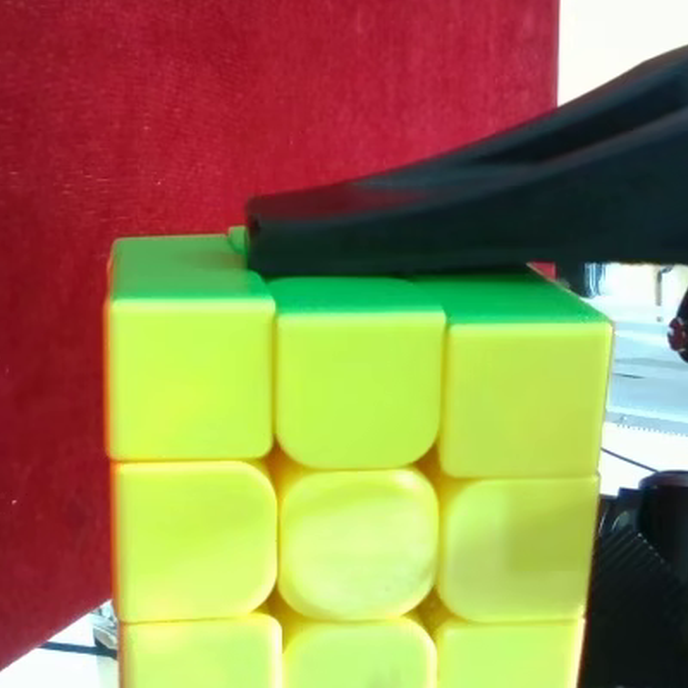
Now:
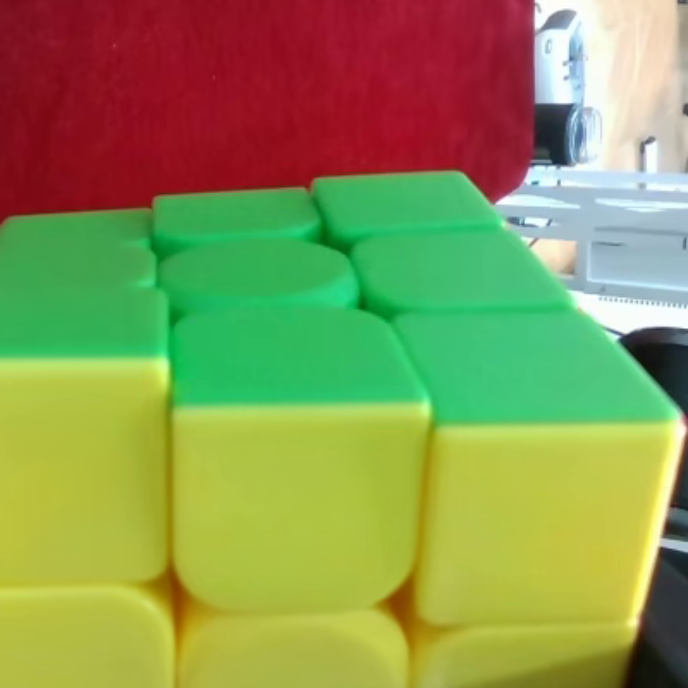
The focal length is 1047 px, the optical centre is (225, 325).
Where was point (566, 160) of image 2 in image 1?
[587, 293]
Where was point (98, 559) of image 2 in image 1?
moved
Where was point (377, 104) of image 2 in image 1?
hidden
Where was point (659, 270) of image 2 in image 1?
[678, 405]
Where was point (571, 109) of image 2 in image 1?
hidden
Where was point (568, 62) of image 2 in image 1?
hidden
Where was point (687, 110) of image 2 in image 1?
out of view
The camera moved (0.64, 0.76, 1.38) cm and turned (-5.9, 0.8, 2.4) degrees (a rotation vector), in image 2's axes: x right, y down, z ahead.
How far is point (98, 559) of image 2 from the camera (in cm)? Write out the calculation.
In image 1: it moved, so can't triangulate
Estimated depth ≈ 7.5 cm
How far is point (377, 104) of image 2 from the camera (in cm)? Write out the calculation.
In image 1: hidden, so can't triangulate
Estimated depth ≈ 63.2 cm
